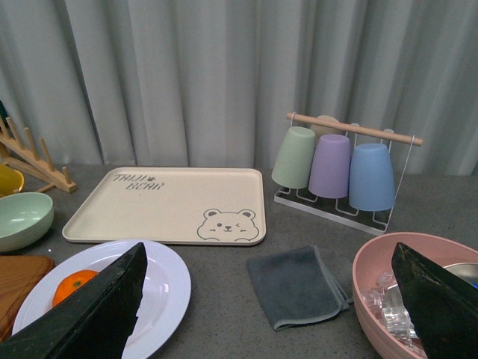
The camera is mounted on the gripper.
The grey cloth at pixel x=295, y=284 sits 15.2 inches from the gripper's fingertips.
